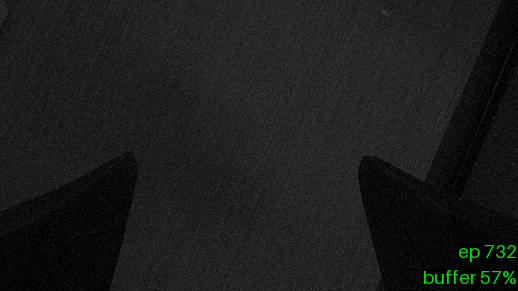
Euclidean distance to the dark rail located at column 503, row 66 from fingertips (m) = 0.30
